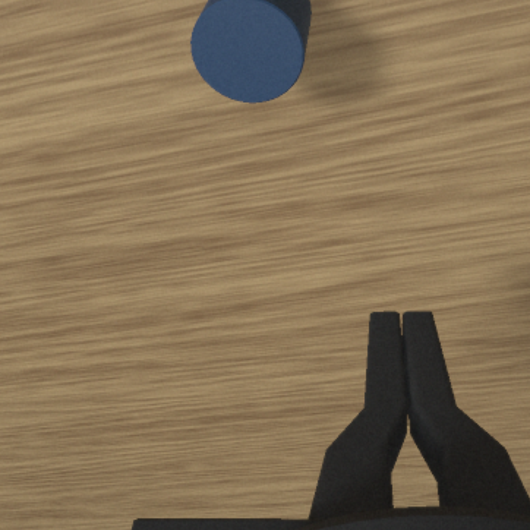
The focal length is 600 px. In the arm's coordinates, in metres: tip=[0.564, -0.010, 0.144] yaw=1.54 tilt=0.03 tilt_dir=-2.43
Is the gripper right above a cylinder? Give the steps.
Cylinder: at (254, 32)
Where the gripper would land: (390, 178)
Error right in the image ≈ -0.032 m
Error up in the image ≈ 0.058 m
Image right, in the arm's axes = (cos(yaw), sin(yaw)) = (cos(1.54), sin(1.54)) = (0.031, 1.000)
Image up, in the arm's axes = (-sin(yaw), cos(yaw)) = (-1.000, 0.031)
Move = error right × image right + error up × image up = -0.032 × (0.031, 1.000) + 0.058 × (-1.000, 0.031) = (-0.059, -0.030) m
Goal = tip + move = (0.564, -0.010) + (-0.059, -0.030) = (0.505, -0.040) m
Length of the move = √((-0.059)² + (-0.030)²) = 0.066 m
Lined up (within 0.02 m)? 0.066 ≥ 0.02, so no
